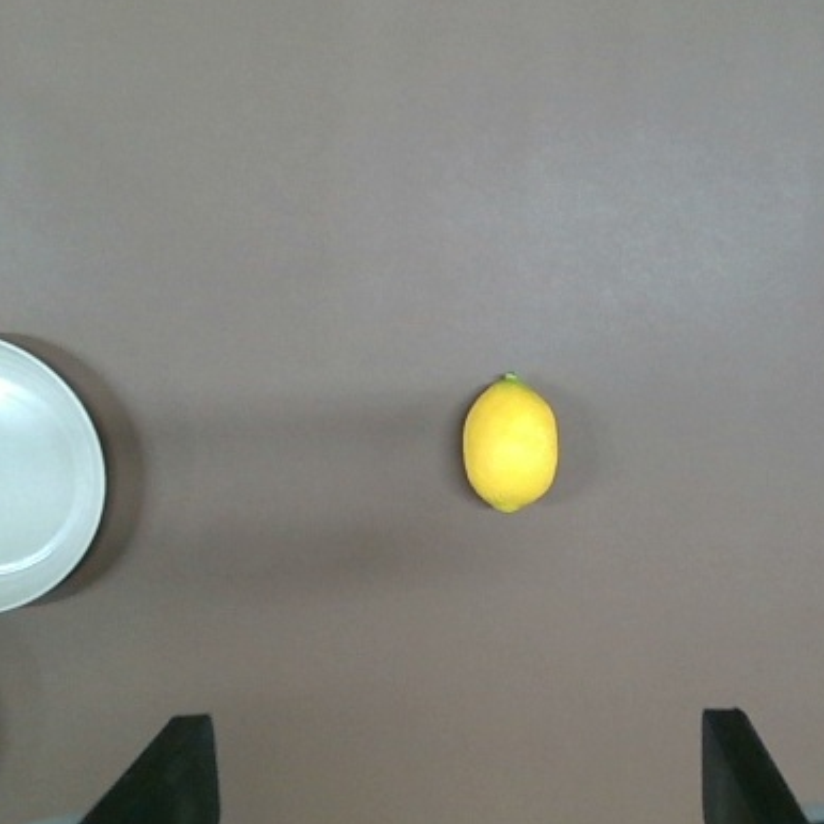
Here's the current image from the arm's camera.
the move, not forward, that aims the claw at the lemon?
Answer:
right 1.3 cm / up 1.3 cm
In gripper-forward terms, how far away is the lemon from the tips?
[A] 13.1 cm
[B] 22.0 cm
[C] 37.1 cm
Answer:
C
